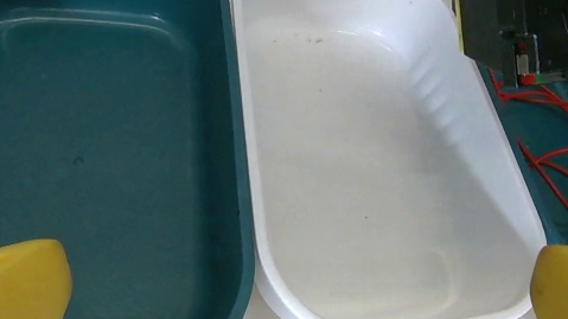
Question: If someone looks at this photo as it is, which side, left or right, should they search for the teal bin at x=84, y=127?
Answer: Left.

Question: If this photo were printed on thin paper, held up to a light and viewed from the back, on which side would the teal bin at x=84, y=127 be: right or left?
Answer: Right.

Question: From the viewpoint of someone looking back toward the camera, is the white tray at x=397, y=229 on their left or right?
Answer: Left.

